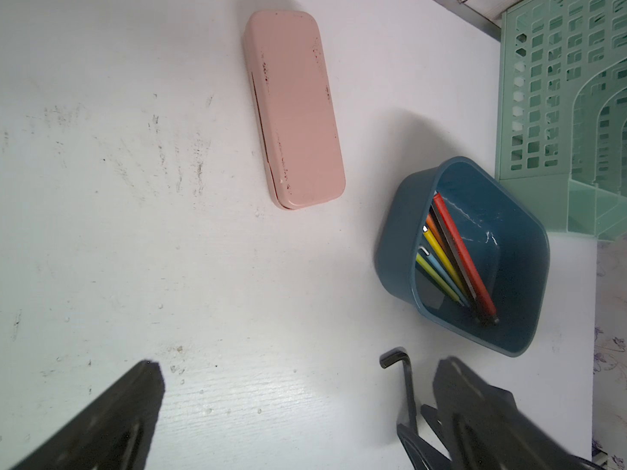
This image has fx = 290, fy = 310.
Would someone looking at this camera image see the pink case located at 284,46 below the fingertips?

no

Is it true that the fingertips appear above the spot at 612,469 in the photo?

yes

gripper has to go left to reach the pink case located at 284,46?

yes

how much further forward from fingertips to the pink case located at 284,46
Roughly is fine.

22 cm

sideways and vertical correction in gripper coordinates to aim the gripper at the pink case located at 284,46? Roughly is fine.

1 cm left; 9 cm up

